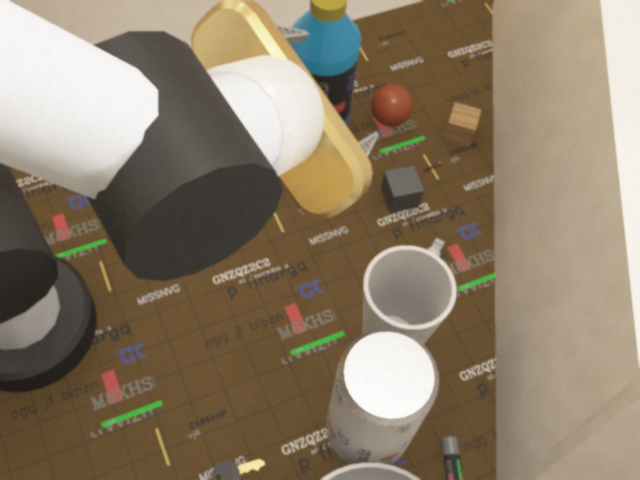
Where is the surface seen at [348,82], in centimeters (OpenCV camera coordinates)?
(2.5, -13.9, 69.2)

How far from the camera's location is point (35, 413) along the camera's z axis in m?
0.601

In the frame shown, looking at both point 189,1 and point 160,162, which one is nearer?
point 160,162

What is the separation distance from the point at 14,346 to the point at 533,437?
379 mm

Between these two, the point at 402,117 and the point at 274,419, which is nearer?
the point at 274,419

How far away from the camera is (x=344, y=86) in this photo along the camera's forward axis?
0.692m

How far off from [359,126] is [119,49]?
412 mm

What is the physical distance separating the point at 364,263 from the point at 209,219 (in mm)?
329

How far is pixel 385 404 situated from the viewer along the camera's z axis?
49.5 centimetres

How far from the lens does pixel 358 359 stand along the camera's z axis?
50.9 cm

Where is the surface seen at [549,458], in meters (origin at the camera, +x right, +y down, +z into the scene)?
(0.144, 0.137, 0.491)

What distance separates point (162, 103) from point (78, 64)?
4.1 cm

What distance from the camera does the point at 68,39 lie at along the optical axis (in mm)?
332

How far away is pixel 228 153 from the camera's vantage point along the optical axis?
0.347 m

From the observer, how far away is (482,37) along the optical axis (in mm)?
825

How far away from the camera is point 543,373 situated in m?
0.513

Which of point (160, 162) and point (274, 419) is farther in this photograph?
point (274, 419)
